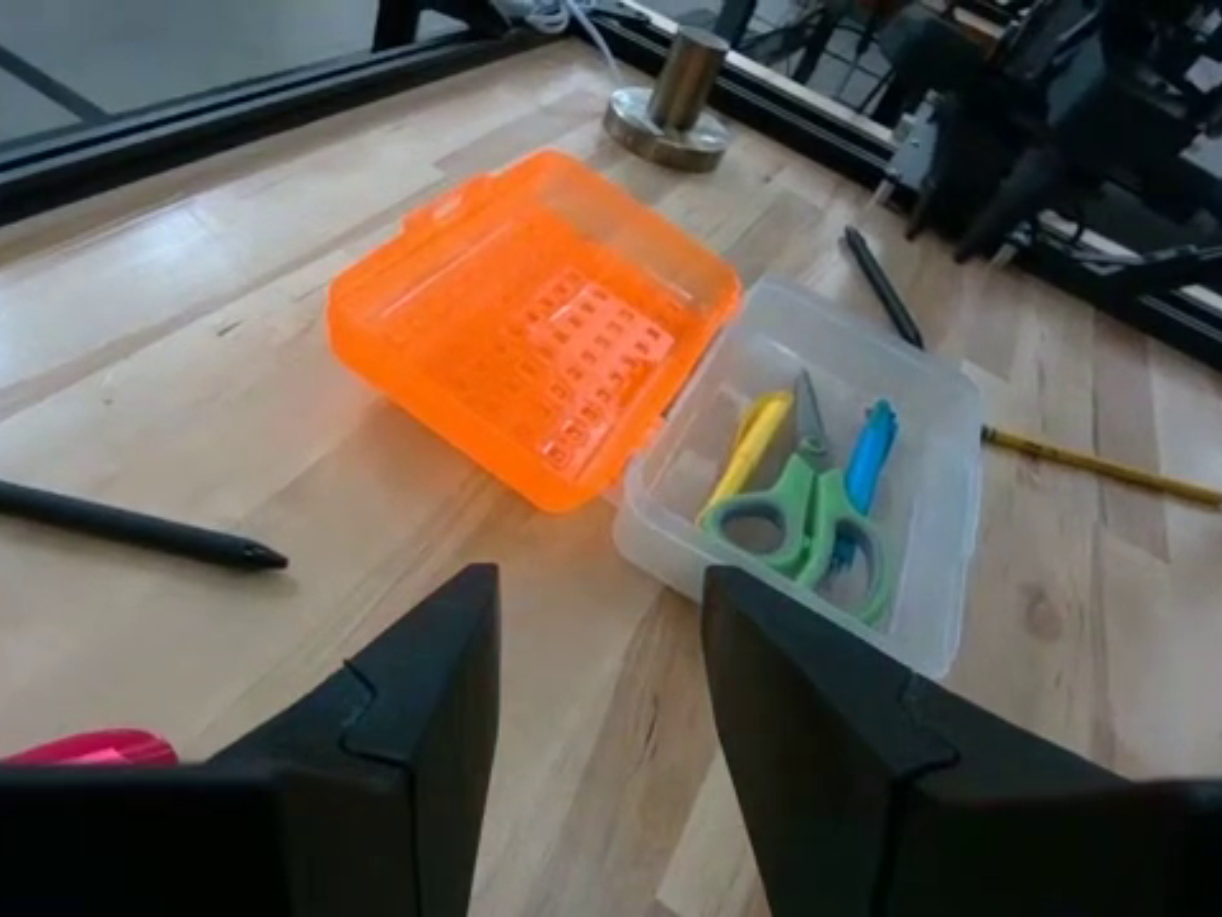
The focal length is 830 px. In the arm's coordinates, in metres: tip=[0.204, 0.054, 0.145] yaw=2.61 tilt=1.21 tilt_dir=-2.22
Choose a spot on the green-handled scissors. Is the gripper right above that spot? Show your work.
Green-handled scissors: at (805, 508)
Spot straight below the gripper: below the picture
Gap right in the picture: about 0.140 m
Gap up in the picture: about 0.174 m
Picture right, in the arm's axes = (cos(yaw), sin(yaw)) = (cos(2.61), sin(2.61)) = (-0.862, 0.507)
Picture up, in the arm's axes = (-sin(yaw), cos(yaw)) = (-0.507, -0.862)
Move = gap right * picture right + gap up * picture up = 0.140 * (-0.862, 0.507) + 0.174 * (-0.507, -0.862) = (-0.209, -0.079) m
Target = tip + move = (0.204, 0.054) + (-0.209, -0.079) = (-0.005, -0.025) m
Length of the move = sqrt((-0.209)^2 + (-0.079)^2) = 0.223 m
Lined up (within 0.02 m)? 0.223 >= 0.02, so no
